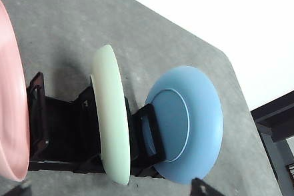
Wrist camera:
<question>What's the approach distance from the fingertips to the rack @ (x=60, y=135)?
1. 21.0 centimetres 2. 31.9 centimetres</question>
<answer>2. 31.9 centimetres</answer>
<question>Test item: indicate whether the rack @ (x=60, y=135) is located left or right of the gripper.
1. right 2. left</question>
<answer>2. left</answer>
